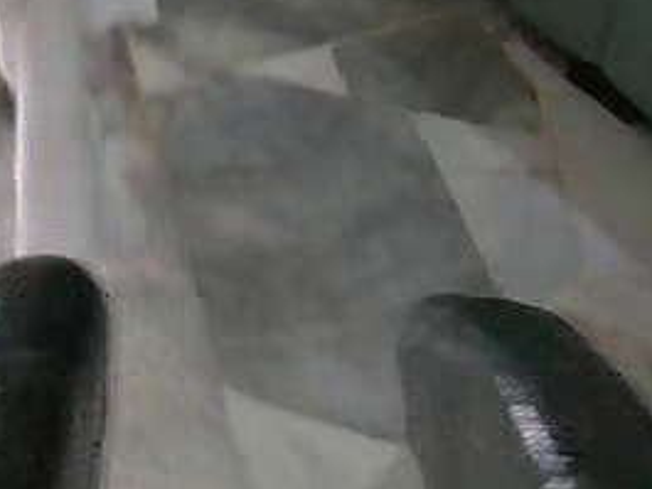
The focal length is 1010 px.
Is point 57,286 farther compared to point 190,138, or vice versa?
point 190,138

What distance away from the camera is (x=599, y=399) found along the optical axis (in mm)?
76

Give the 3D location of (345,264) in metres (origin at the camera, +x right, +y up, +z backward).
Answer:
(0.018, -0.020, -1.036)

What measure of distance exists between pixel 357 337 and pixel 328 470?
0.146 meters

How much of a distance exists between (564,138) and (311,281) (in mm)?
395

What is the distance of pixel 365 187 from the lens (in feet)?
3.661

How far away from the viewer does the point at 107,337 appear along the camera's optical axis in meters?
0.090

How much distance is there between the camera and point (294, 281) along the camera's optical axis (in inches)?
39.79

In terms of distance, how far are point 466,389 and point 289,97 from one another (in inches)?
44.57

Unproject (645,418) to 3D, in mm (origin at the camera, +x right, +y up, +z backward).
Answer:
(23, -13, -75)

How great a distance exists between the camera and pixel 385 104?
3.987 ft

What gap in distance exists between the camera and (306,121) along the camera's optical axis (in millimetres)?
1174

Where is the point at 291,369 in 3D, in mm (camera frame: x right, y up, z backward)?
(-34, -118, -942)

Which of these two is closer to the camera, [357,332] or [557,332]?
[557,332]

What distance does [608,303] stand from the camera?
1056 millimetres

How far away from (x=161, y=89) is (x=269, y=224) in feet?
0.806

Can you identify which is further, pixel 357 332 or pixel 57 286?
pixel 357 332

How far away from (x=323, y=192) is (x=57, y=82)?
450mm

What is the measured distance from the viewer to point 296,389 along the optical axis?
92.9 centimetres

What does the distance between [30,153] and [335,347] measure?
369mm

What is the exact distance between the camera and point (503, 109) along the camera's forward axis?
124.4cm
